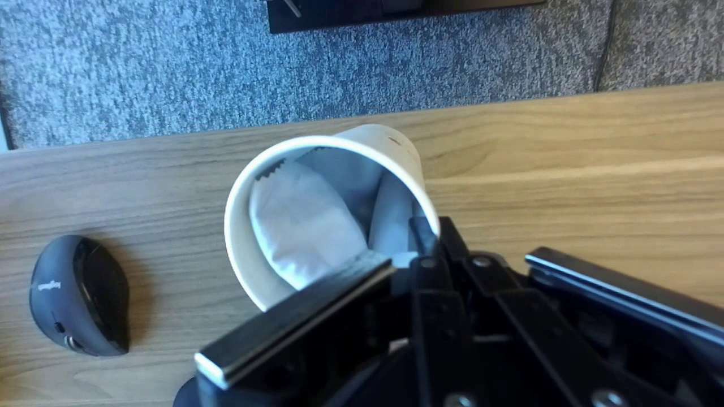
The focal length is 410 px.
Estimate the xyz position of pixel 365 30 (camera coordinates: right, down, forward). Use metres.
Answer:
(0.011, -0.414, 0.991)

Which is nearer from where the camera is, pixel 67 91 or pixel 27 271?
pixel 27 271

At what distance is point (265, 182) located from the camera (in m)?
0.168

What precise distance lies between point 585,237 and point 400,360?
26.4 cm

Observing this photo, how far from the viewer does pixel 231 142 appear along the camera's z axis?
1.037 ft

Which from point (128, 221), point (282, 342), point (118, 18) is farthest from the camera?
point (118, 18)

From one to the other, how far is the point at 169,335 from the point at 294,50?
82.0cm

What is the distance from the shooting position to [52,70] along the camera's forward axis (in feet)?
3.530

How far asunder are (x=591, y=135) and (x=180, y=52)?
1020 mm

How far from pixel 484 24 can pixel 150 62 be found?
0.825 m

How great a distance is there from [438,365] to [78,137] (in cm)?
130.7

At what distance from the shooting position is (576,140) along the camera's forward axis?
0.955 feet

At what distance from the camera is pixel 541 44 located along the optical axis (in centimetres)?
96.9

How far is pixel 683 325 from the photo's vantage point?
0.317 ft

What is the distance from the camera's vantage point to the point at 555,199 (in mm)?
301

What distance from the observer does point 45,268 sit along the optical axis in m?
0.318

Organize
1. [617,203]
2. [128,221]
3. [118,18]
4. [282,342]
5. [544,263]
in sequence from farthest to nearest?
[118,18] > [128,221] > [617,203] > [544,263] > [282,342]

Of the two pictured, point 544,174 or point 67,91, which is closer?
point 544,174

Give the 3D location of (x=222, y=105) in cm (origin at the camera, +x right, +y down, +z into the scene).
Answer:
(-35.3, -25.0, 105.8)

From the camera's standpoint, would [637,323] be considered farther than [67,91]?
No

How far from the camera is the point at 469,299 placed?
0.122m

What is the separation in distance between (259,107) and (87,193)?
75.5 cm

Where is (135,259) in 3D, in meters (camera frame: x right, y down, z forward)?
(-0.187, 0.047, 0.344)
